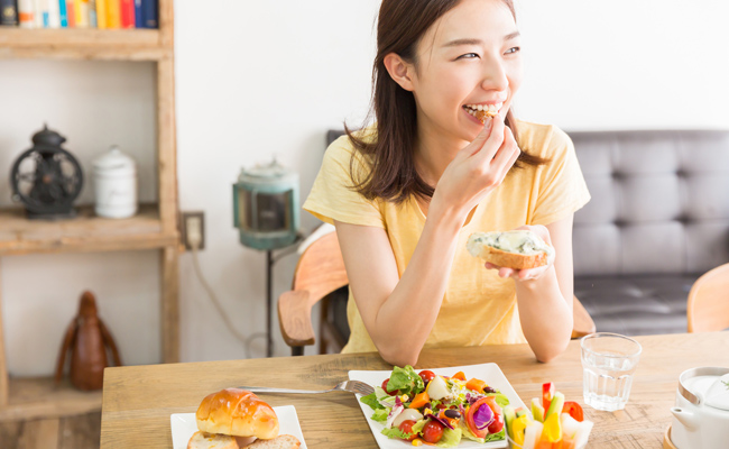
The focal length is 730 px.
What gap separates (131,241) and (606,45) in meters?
1.96

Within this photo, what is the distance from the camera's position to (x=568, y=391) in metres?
1.17

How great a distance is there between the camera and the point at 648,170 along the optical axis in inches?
112

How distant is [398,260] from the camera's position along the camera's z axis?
152 centimetres

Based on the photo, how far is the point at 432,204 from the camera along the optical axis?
1239mm

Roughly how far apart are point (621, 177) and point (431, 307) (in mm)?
1828

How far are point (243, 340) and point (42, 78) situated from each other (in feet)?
3.98

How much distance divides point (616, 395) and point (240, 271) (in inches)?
75.6

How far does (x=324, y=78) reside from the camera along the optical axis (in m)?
2.71

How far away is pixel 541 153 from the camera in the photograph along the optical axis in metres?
1.50

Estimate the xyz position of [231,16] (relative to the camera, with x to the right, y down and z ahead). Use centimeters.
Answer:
(-47, -74, 259)

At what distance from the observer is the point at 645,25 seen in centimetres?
292

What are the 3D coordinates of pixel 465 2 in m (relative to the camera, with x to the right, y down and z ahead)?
(0.18, -0.39, 1.30)

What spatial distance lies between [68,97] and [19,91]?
0.16 metres

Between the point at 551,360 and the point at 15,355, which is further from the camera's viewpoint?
the point at 15,355

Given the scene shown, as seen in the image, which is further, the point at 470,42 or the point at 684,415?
the point at 470,42

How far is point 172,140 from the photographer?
7.91 ft

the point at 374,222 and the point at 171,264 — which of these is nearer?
the point at 374,222

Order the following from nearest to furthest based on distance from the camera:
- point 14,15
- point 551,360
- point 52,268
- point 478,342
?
point 551,360, point 478,342, point 14,15, point 52,268

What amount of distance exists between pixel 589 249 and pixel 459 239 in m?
1.51

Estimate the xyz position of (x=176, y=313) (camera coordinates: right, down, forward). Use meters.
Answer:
(-0.66, 0.32, 2.57)

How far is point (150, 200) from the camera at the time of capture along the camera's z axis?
2.73 m

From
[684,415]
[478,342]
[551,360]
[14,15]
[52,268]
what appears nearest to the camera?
[684,415]
